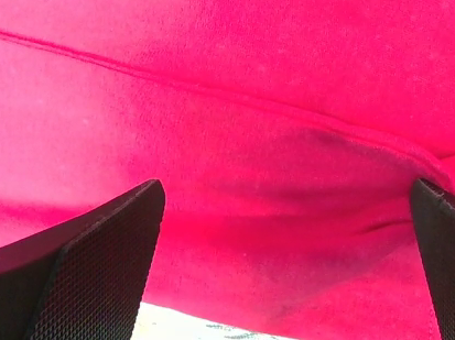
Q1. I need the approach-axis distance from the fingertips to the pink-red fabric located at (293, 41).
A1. 3 cm

